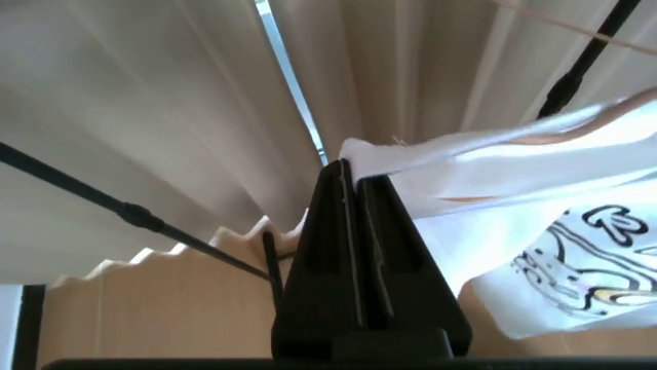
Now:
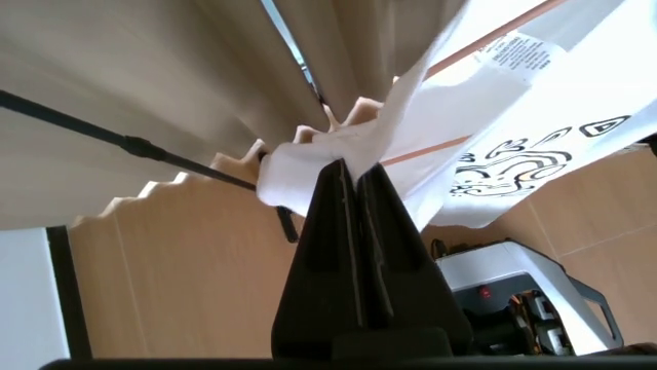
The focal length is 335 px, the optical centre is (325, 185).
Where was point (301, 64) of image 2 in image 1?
[319, 149]
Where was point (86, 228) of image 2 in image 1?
[68, 290]
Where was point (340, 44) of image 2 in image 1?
[359, 133]
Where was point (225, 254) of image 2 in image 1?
[209, 338]
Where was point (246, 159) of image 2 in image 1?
[250, 236]
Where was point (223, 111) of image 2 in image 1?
[233, 185]
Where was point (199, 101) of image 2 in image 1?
[211, 172]
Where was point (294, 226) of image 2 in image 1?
hidden
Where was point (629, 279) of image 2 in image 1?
out of view
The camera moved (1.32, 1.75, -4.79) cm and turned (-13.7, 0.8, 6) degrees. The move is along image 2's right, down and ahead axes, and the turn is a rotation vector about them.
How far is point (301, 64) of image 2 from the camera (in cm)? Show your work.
Same point in image 1: (319, 149)
Lens distortion: small
Corrected for the turn = (319, 149) rotated by (13.7, -0.8, -6) degrees = (306, 65)
Disparity in x = 306 − 301 = 5 px, too small to triangulate
Depth by eye ≈ 88.3 cm
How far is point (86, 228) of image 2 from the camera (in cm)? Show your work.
Same point in image 1: (68, 290)
Lens distortion: small
Corrected for the turn = (68, 290) rotated by (13.7, -0.8, -6) degrees = (82, 232)
Disparity in x = 82 − 86 = -4 px, too small to triangulate
Depth by eye ≈ 155.4 cm
